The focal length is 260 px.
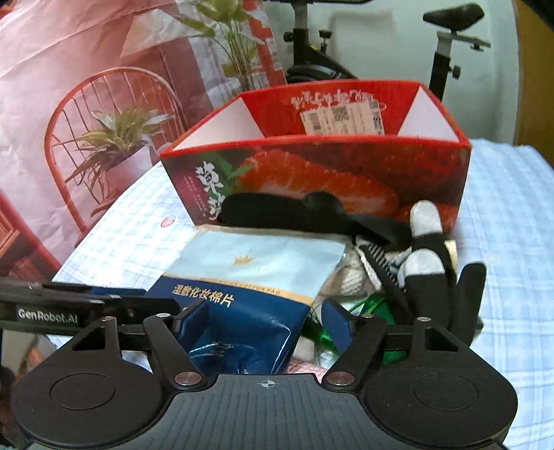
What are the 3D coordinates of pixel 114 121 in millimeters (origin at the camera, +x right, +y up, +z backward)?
(-387, 308, -523)

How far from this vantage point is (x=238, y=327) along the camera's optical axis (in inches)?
5.72

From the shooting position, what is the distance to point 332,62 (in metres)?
0.85

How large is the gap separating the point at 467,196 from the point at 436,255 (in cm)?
20.8

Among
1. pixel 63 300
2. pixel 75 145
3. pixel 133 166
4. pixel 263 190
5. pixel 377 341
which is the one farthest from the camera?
pixel 133 166

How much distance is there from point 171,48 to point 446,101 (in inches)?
45.09

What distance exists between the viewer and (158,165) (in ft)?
1.98

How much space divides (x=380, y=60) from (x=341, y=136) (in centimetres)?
116.6

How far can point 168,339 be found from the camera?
0.07 meters

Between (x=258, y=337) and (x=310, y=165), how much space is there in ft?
0.46

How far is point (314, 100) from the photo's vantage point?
0.36m

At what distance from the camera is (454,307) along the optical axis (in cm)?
12.7

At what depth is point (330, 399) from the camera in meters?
0.05

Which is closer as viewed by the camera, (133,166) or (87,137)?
(87,137)

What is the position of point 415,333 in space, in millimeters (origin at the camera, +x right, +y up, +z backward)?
(51, -31, -73)

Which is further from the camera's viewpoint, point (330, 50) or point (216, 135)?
point (330, 50)

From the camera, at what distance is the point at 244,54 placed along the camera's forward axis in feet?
2.42

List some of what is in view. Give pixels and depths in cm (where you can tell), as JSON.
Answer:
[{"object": "exercise bike", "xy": [446, 51]}, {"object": "black-and-white glove", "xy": [429, 255], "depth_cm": 15.0}, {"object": "red strawberry box", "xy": [329, 173], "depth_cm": 20.6}, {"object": "red chair", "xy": [51, 154]}]
